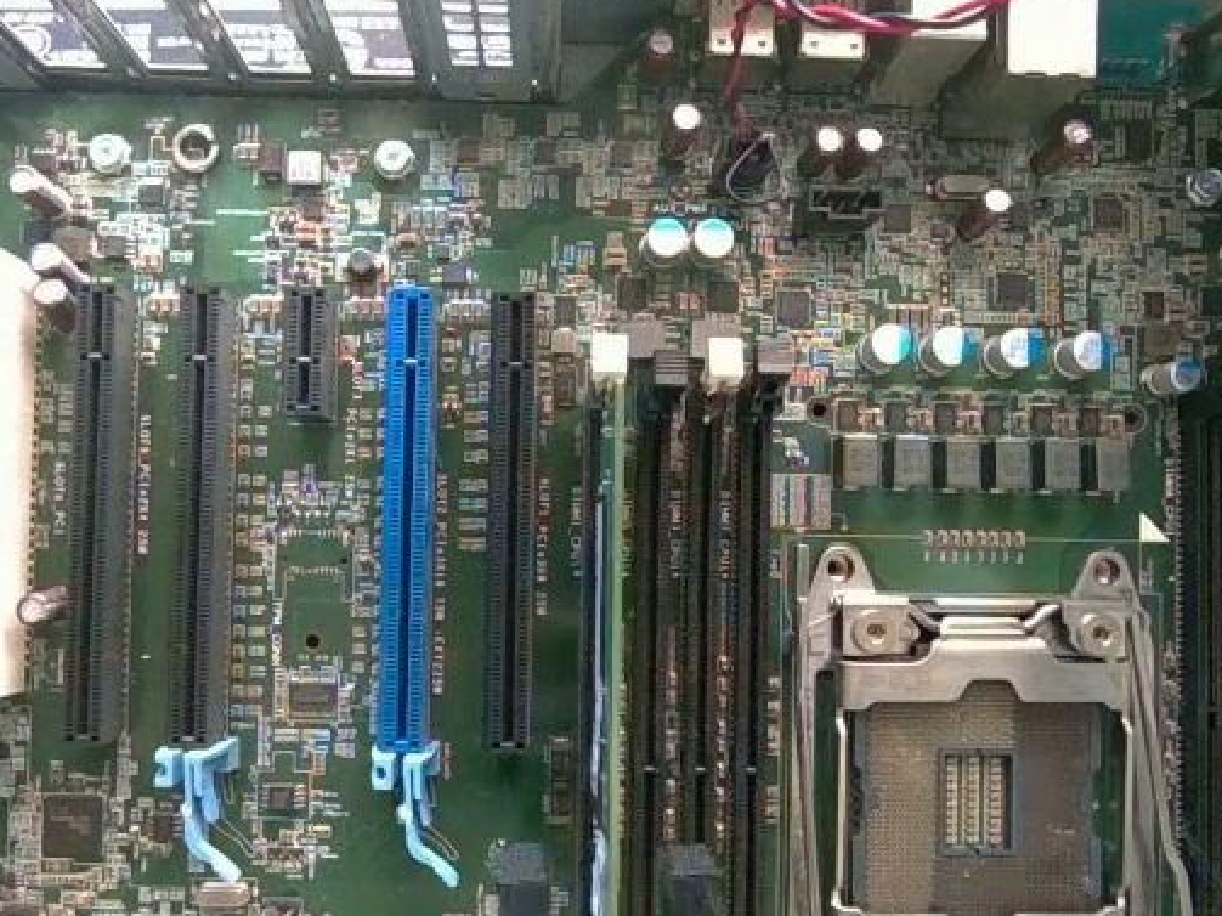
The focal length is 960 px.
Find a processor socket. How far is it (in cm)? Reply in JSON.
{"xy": [982, 776], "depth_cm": 19.7}
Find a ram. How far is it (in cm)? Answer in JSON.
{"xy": [613, 654], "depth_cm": 19.0}
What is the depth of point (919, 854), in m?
0.195
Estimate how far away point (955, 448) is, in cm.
19.5
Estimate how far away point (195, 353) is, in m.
0.189
